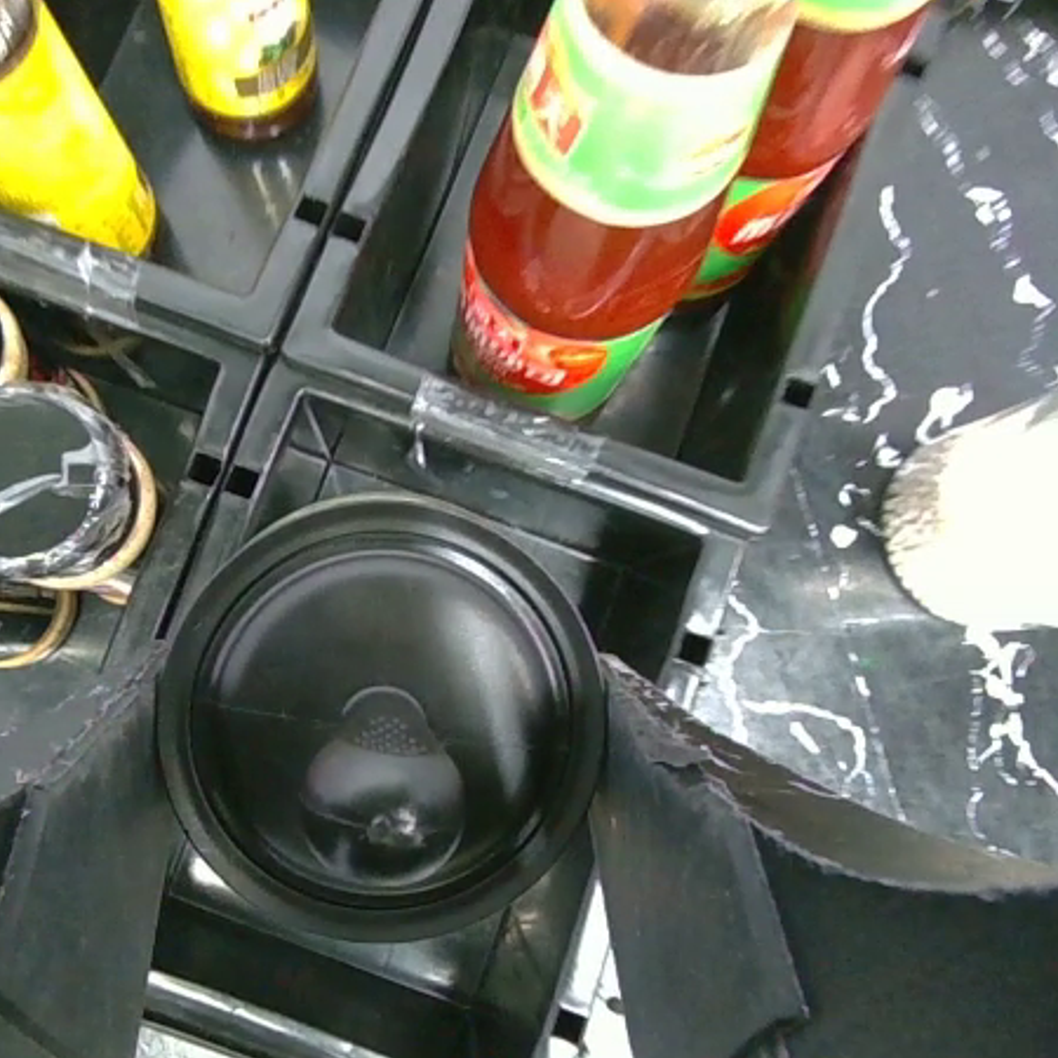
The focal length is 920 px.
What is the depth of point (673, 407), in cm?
29.1
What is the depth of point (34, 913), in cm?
8.1
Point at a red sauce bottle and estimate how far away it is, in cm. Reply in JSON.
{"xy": [612, 165], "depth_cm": 15.0}
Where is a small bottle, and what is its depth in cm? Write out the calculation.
Location: (240, 36)
Opposite edges: (175, 62), (316, 62)
Size in the image = 316 − 175 = 141 px
Physical size ≈ 4.2 cm
Depth = focal length × physical size ÷ size in the image = 920 × 4.2 ÷ 141 = 27.4 cm
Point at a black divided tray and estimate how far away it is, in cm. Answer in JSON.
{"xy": [245, 208], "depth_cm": 30.1}
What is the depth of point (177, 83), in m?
0.305
